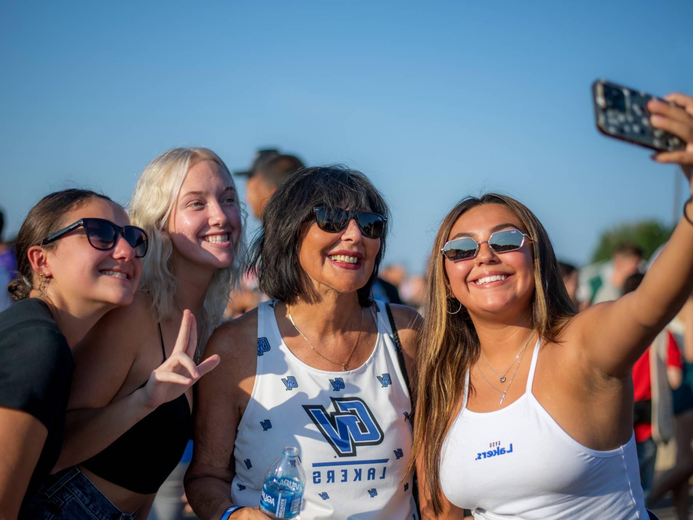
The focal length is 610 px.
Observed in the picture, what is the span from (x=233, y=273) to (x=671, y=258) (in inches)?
91.1

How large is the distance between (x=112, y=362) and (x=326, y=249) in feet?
3.61

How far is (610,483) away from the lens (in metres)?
2.43

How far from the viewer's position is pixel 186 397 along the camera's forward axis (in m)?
2.84

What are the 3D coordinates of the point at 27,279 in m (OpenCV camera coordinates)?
(-1.34, 0.08, 2.60)

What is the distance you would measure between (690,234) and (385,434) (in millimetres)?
1642

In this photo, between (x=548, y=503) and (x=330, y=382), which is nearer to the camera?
(x=548, y=503)

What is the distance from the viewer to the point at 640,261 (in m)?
8.20

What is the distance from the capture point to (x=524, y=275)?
2.74 meters

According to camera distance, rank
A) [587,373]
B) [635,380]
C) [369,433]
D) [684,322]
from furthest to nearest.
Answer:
[684,322]
[635,380]
[369,433]
[587,373]

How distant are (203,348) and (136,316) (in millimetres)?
544

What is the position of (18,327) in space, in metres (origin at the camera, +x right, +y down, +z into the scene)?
(-1.13, 0.23, 2.14)

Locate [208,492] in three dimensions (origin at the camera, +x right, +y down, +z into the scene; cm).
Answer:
(-62, 105, 276)

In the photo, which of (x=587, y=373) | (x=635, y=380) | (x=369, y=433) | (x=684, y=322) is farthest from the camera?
(x=684, y=322)

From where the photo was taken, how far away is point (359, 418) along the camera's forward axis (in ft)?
9.40

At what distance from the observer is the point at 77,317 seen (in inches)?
99.8

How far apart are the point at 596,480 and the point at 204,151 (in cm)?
246

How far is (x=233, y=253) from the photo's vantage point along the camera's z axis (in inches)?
129

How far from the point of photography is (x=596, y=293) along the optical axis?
8.63 meters

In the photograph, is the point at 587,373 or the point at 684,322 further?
the point at 684,322

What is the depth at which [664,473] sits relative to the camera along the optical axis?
633 centimetres

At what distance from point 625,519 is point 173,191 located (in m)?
2.55

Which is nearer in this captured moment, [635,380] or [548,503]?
[548,503]
